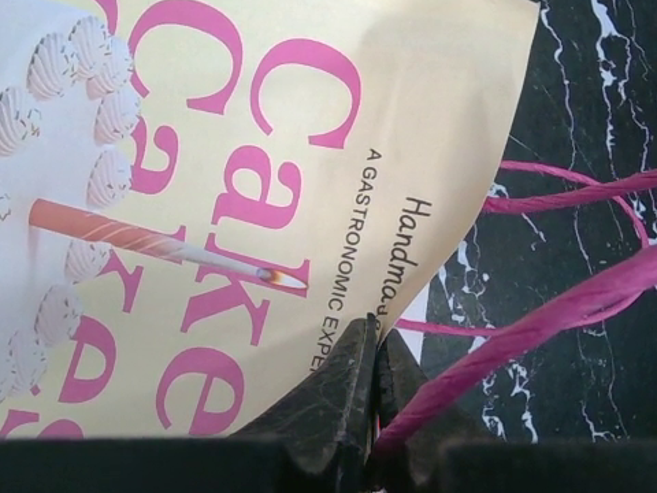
**Along the viewing direction, how far away is the surface at (x=111, y=307)? Reply in plain English.**
Maybe 152 millimetres.

**Depth estimate for the surface at (x=247, y=218), please. Reply in plain English.**
It's 157 millimetres away.

**What depth would a depth sensor at the camera report for the surface at (x=431, y=404)? Reply in plain English.**
The depth is 90 millimetres.

**What's the camera depth reading for the surface at (x=91, y=207)? Reply in plain English.**
Maybe 148 millimetres.

**The surface at (x=348, y=336) — depth? Reply in plain English.**
Looks like 133 millimetres.

**So is the surface at (x=8, y=118) further from the camera than 56 millimetres, would you say? Answer yes or no.**
yes

